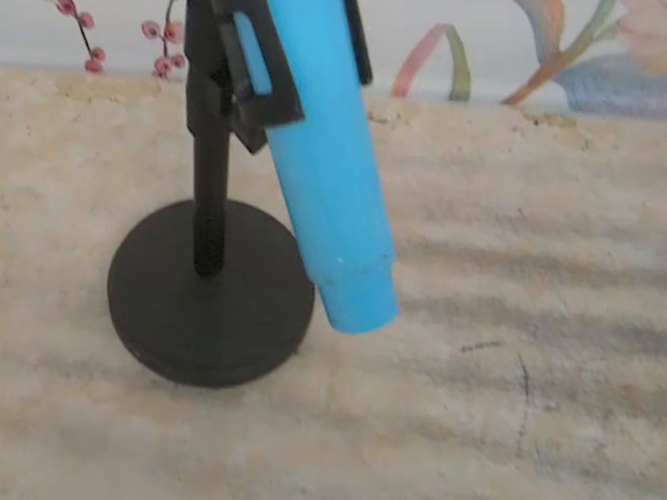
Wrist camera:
is point (261, 499) closer than 7 in to the camera
Nope.
Tell me the distance from the viewpoint to point (204, 94). Use inches.
Roughly 10.5 in.
If you measured from the camera, how much farther would point (474, 205) be than point (373, 188) (inches)?
Roughly 8.1 in.
Tell me which of point (650, 266) and point (115, 338) sits nearer to the lens.
Point (115, 338).
How far does point (215, 38) lie from the point of view of this shot (inches)?
Roughly 9.8 in.
Let me check the distance from point (115, 338) to point (261, 499). Use inches.
Roughly 4.2 in.
